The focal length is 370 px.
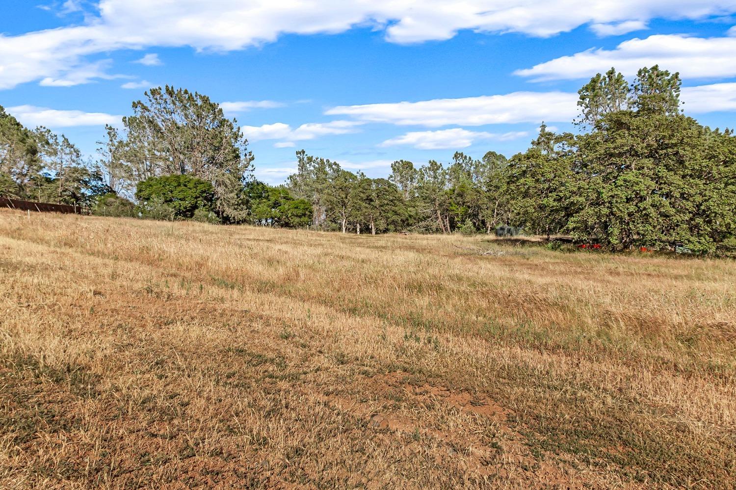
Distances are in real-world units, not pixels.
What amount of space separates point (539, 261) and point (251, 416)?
2133cm

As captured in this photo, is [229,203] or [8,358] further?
[229,203]

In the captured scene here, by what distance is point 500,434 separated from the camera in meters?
4.35

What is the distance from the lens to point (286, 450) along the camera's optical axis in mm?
3830

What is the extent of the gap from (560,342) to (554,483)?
4.77 metres

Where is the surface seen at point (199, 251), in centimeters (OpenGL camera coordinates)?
(-752, -28, -1636)

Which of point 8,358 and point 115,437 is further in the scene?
point 8,358

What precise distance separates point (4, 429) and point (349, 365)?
13.5 feet

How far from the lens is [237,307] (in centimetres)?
895

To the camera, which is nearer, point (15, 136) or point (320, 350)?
point (320, 350)

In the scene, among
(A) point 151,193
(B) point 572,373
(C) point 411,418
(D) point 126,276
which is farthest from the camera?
(A) point 151,193

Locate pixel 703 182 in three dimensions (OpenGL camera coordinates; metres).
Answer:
(22.32, 4.17, -24.38)

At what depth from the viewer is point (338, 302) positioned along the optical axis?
10578mm

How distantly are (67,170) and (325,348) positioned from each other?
7481 cm

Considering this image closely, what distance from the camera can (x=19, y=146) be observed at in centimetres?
5781

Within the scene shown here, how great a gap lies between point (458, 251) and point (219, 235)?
59.9 feet

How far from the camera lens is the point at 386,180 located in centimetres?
6975

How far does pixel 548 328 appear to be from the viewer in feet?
28.6

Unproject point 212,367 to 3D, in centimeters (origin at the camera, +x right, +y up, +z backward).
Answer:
(-235, -186, -555)

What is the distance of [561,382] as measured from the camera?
5.77 meters

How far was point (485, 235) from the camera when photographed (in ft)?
166

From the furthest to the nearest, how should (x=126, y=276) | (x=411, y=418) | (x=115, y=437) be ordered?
1. (x=126, y=276)
2. (x=411, y=418)
3. (x=115, y=437)

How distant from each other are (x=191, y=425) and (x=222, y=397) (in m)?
0.61
